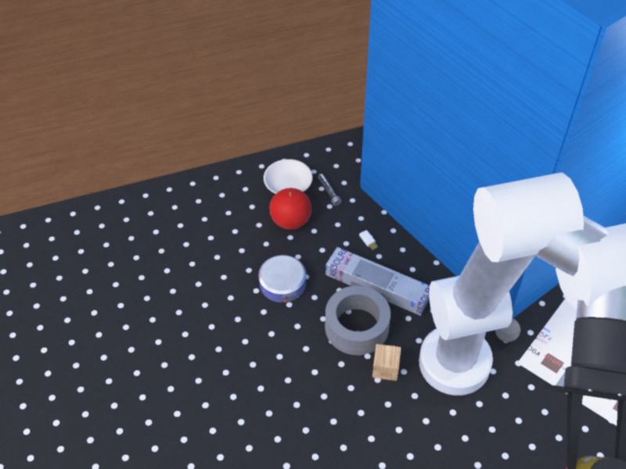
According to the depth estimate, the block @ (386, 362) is 1.4 meters from the camera.
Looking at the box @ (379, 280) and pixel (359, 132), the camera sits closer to the box @ (379, 280).
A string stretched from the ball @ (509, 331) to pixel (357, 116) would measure 1.5 meters.
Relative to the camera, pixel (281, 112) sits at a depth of 2.9 meters.
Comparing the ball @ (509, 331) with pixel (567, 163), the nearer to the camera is pixel (567, 163).
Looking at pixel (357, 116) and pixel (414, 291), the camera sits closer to pixel (414, 291).
